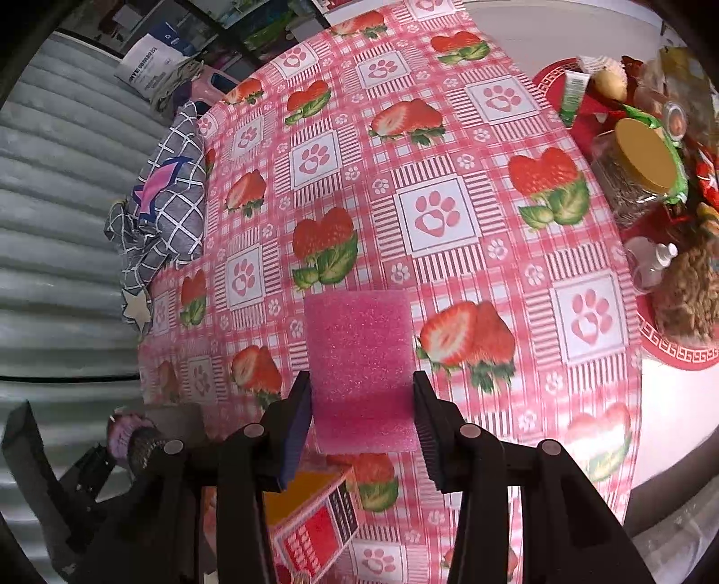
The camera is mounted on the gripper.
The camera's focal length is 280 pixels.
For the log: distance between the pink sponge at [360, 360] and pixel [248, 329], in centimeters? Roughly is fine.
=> 25 cm
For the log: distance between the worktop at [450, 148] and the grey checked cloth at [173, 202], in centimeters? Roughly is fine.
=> 39 cm
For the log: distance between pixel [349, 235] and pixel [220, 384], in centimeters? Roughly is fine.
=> 27 cm
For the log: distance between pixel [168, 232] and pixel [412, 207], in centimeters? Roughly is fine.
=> 35 cm
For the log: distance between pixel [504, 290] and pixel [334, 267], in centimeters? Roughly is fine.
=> 16 cm
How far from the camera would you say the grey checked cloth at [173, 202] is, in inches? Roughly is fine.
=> 13 in
